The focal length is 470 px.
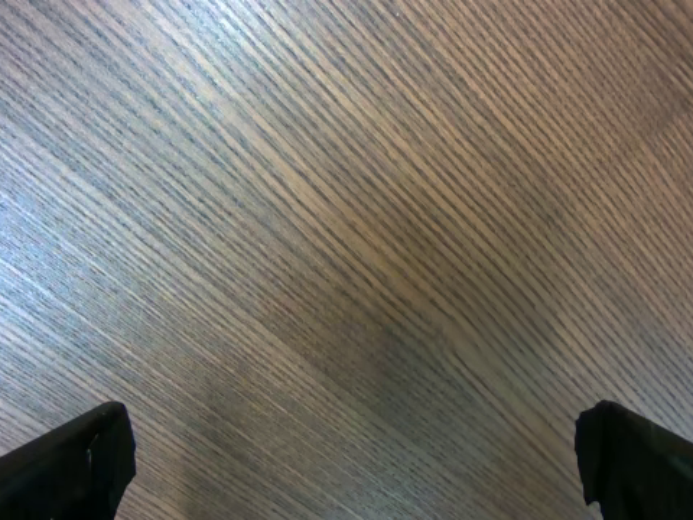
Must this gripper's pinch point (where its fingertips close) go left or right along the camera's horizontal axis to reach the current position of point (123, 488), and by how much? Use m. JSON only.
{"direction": "left", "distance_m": 0.047}

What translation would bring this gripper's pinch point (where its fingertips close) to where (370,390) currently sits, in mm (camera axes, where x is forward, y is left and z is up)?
(49, -4, -6)

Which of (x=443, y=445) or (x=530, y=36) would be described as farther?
(x=443, y=445)

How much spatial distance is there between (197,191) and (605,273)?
0.399 ft

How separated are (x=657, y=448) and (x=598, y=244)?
0.077 meters

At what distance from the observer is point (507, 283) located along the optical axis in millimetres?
138

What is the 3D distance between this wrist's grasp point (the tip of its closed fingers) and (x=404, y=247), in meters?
0.056

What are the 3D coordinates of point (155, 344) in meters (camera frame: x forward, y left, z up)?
(0.139, 0.056, -0.025)

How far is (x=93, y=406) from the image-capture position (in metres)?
0.143

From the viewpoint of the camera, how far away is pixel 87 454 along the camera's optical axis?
0.081 m

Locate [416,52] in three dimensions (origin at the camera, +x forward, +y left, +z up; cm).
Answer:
(12.5, -1.9, 5.5)

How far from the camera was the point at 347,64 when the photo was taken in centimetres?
12.5

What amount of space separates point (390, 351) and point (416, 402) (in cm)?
1.9

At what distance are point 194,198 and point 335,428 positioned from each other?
8.1cm

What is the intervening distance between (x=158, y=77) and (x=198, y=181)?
2.8 centimetres

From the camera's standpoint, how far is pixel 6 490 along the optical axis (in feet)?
0.210

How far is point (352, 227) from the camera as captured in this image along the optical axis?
0.133m

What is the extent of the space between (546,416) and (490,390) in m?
0.021

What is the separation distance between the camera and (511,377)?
5.66 inches

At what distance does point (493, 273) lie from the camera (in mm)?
137

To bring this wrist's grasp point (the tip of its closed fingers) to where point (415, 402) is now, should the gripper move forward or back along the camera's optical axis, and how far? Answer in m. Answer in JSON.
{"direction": "forward", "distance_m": 0.050}

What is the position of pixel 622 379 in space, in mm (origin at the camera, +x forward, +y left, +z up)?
(145, -88, -38)

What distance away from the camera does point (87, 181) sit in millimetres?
130
